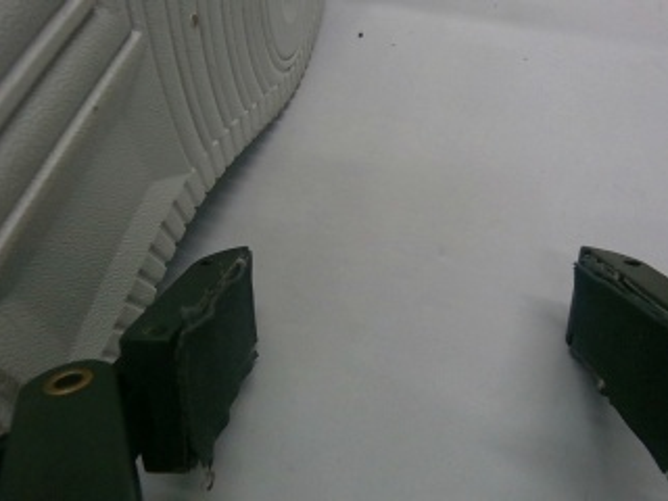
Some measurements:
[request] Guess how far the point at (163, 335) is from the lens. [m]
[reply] ~0.063 metres
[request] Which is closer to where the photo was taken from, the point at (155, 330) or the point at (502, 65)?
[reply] the point at (155, 330)
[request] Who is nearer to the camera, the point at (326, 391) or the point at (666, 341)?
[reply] the point at (666, 341)
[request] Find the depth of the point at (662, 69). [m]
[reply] ~0.149 metres
